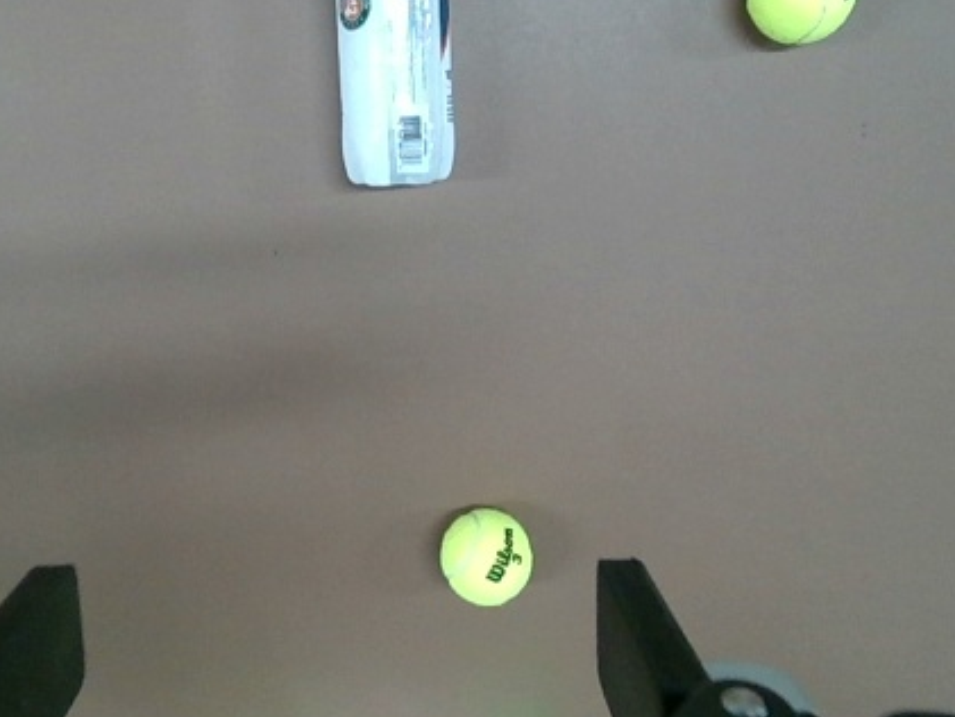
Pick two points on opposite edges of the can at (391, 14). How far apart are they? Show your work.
Actual span ≈ 7.2 cm
Edge pixels: (336, 16), (449, 12)
Span in pixels = √((449 − 336)² + (16 − 12)²) = 113 px
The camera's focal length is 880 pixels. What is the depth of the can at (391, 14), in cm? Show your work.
Distance = focal length × actual span / span in pixels = 880 × 7.2 / 113 = 56.1 cm
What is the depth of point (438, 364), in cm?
66.1
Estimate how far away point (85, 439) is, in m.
0.677
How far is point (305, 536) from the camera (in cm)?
68.9
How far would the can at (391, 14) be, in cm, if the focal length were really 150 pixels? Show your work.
Distance = focal length × actual span / span in pixels = 150 × 7.2 / 113 = 9.6 cm
